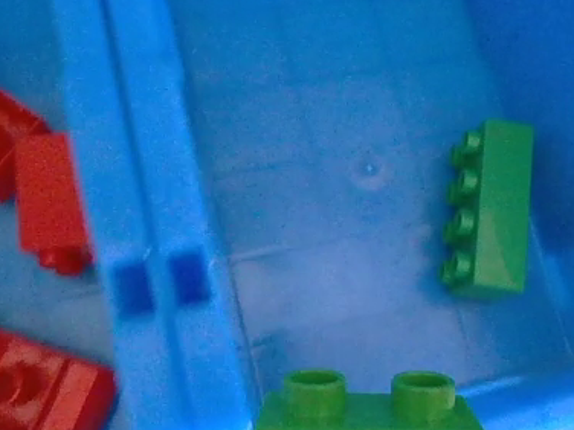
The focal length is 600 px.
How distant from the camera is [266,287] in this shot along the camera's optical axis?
0.229m

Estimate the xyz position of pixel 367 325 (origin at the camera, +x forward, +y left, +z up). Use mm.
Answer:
(228, -31, -43)

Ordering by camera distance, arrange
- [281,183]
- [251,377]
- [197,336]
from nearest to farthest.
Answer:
[197,336] → [251,377] → [281,183]

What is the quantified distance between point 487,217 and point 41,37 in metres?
0.183

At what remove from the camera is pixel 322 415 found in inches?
3.29

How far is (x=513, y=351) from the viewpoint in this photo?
0.746 feet

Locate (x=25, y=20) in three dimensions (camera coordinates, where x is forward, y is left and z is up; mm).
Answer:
(249, 100, 74)

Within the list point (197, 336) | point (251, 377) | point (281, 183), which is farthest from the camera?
point (281, 183)

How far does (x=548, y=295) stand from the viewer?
23.2 centimetres

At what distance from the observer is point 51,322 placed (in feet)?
0.725

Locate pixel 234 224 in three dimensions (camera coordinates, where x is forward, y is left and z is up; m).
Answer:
(0.235, 0.020, -0.004)

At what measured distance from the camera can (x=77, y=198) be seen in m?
0.203

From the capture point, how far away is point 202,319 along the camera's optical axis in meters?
0.119

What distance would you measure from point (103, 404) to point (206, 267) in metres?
0.109

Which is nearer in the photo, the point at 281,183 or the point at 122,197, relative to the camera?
the point at 122,197

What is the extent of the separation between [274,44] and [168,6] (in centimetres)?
4.4

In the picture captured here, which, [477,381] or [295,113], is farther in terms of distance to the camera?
[295,113]

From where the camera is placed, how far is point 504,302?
0.759 ft

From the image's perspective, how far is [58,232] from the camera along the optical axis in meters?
0.199

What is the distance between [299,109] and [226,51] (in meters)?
0.038

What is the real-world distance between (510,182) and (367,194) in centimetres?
5.7

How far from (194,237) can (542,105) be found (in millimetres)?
159

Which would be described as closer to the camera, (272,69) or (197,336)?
(197,336)
